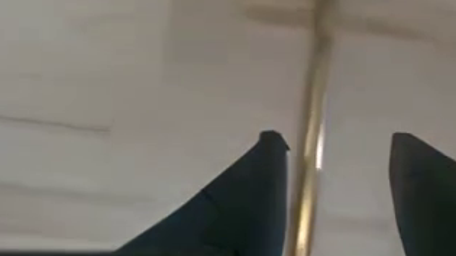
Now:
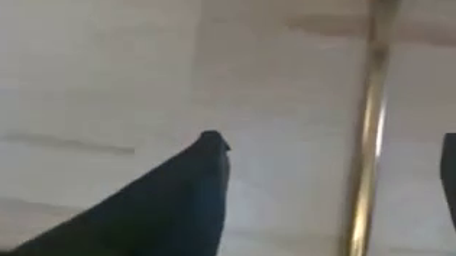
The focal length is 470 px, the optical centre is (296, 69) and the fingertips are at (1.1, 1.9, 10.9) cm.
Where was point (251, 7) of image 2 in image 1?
[213, 0]
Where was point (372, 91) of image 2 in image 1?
[316, 76]
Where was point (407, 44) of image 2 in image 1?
[346, 33]
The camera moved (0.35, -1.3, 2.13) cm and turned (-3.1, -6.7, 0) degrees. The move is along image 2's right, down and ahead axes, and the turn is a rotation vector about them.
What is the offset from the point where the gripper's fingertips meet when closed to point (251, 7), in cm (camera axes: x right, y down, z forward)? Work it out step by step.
Same point in image 1: (213, 0)
Lens distortion: small
Corrected for the turn = (213, 0) rotated by (3.1, 6.7, 0) degrees = (268, -25)
Parallax in y = -25 - 7 = -32 px
Pixels from centre = -25 - 69 = -94 px
Depth = (focal length * move down - pixels from centre * move ahead) / parallax = (470 * (-1.3) - (-94) * 2.13) / (-32) = (-611 - (-200.22)) / (-32) = -410.78 / (-32) = 12.8 cm
Right of the camera = (x - centre x) * depth / focal length = (251 - 296) * 12.8 / 470 = -1.2 cm
Down from the camera = (y - centre y) * depth / focal length = (7 - 69) * 12.8 / 470 = -1.7 cm
From the fingertips = (right, down, depth) - fingertips = (-1.2, -1.7, 12.8) - (1.1, 1.9, 10.9) = (-2.3, -3.6, 1.9) cm
Between the fingers? no
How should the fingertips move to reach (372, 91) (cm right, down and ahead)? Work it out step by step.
Same point in image 1: (316, 76)
Lens distortion: small
Corrected for the turn = (316, 76) rotated by (3.1, 6.7, 0) degrees = (372, 50)
Parallax in y = 50 - 91 = -41 px
Pixels from centre = 50 - 69 = -19 px
Depth = (focal length * move down - pixels from centre * move ahead) / parallax = (470 * (-1.3) - (-19) * 2.13) / (-41) = (-611 - (-40.47)) / (-41) = -570.53 / (-41) = 13.9 cm
Right of the camera = (x - centre x) * depth / focal length = (372 - 296) * 13.9 / 470 = 2.2 cm
Down from the camera = (y - centre y) * depth / focal length = (91 - 69) * 13.9 / 470 = 0.7 cm
From the fingertips = (right, down, depth) - fingertips = (2.2, 0.7, 13.9) - (1.1, 1.9, 10.9) = (1.1, -1.2, 3.0) cm
Between the fingers? no
